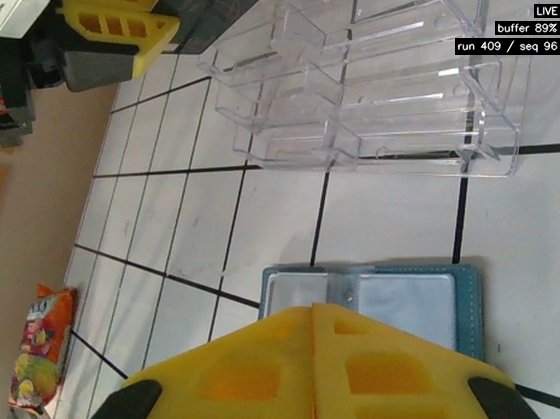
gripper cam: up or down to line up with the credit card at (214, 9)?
Shift up.
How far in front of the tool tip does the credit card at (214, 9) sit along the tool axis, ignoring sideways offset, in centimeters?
That'd be 20.1 centimeters.
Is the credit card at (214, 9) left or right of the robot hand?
Easy: left.
